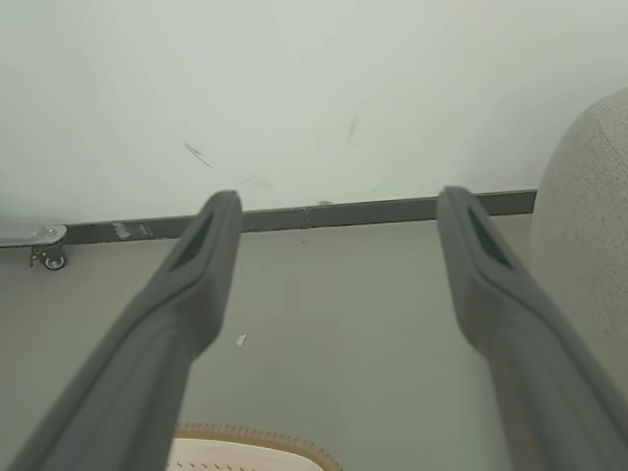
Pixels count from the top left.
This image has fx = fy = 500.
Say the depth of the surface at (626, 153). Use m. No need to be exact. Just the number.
0.35
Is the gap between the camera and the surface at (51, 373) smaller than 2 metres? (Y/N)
Y
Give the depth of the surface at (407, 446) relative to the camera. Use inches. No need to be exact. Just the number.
23
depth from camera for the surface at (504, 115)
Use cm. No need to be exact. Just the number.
69
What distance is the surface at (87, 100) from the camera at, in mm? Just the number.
755
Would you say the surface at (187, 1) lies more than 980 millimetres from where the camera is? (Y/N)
N
